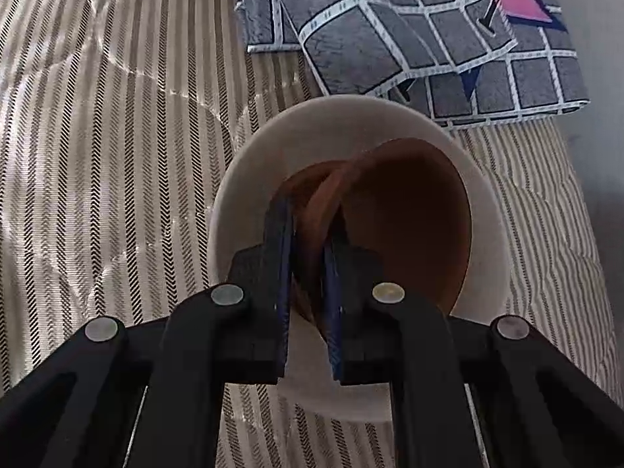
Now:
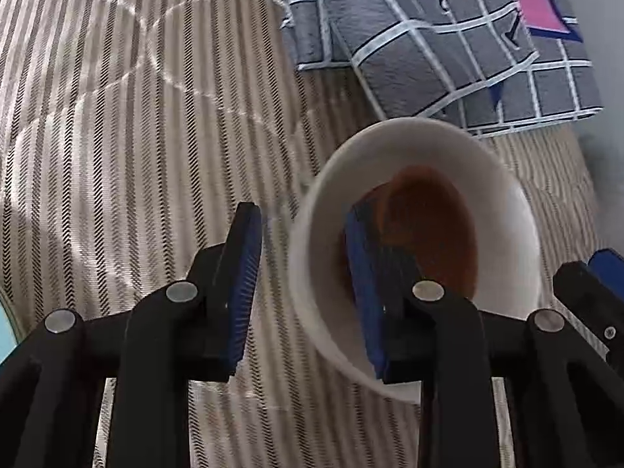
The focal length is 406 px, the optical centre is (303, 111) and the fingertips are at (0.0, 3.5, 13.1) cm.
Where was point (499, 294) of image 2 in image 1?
[464, 299]
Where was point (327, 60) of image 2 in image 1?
[278, 42]
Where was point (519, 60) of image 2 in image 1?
[495, 47]
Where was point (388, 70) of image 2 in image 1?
[335, 46]
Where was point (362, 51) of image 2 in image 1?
[307, 27]
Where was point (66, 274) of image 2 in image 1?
out of view
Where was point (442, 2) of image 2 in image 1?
out of view
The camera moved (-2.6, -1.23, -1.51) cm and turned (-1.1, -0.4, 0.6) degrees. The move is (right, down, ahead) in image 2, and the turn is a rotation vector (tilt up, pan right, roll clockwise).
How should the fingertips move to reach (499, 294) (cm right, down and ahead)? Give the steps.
Match in image 1: (464, 299)
Lens distortion: too large to triangulate
Depth by eye ≈ 16.2 cm
Right of the camera ≈ 9.3 cm
Down from the camera ≈ 8.7 cm
From the fingertips = (right, down, depth) - fingertips = (9.3, 8.7, 16.2) - (0.0, 3.5, 13.1) = (9.3, 5.2, 3.1) cm
Between the fingers? no
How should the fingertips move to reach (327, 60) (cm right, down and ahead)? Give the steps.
Match in image 1: (278, 42)
Lens distortion: small
Corrected for the turn = (278, 42) rotated by (1.1, 0.4, -0.6) degrees = (280, 34)
Parallax in x = 280 - 327 = -47 px
Pixels from centre = 280 - 303 = -23 px
Depth = (focal length × move right - pixels from centre × move ahead) / parallax = (406 × (-2.6) - (-23) × (-1.51)) / (-47) = (-1055.6 - 34.73) / (-47) = -1090.33 / (-47) = 23.2 cm
Right of the camera = (x - centre x) × depth / focal length = (327 - 303) × 23.2 / 406 = 1.4 cm
Down from the camera = (y - centre y) × depth / focal length = (60 - 111) × 23.2 / 406 = -2.9 cm
From the fingertips = (right, down, depth) - fingertips = (1.4, -2.9, 23.2) - (0.0, 3.5, 13.1) = (1.4, -6.4, 10.1) cm
Between the fingers? no
